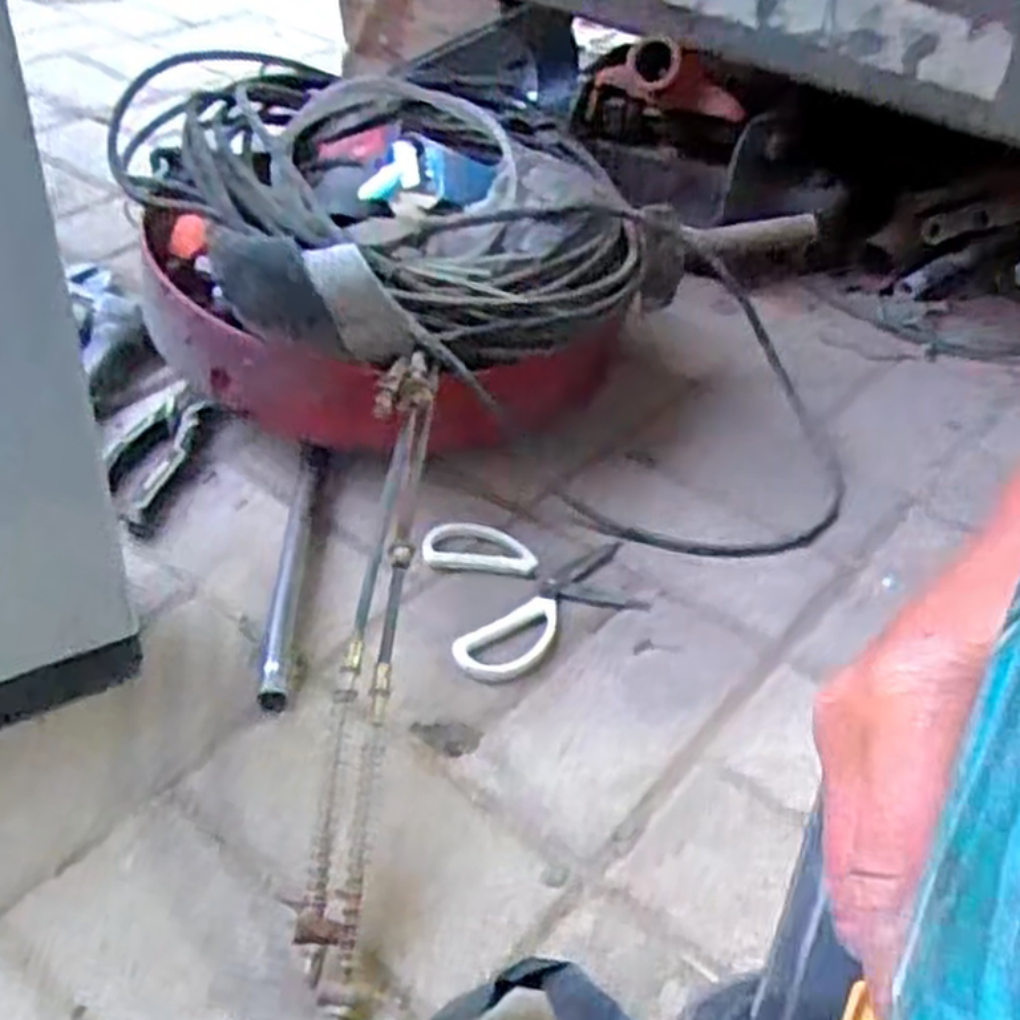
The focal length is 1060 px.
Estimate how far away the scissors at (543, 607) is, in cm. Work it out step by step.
Opposite edges: (421, 547), (620, 547)
Physical size parallel to the image plane ≈ 12.5 cm
Apparent size = 620 - 421 = 199 px
Distance from the camera = focal length · physical size / apparent size = 1060 · 12.5 / 199 = 66.6 cm
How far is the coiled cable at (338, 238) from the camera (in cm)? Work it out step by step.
Opposite edges: (122, 191), (639, 238)
Physical size parallel to the image plane ≈ 36.1 cm
Apparent size = √((639 - 122)² + (238 - 191)²) = 519 px
Distance from the camera = focal length · physical size / apparent size = 1060 · 36.1 / 519 = 73.7 cm
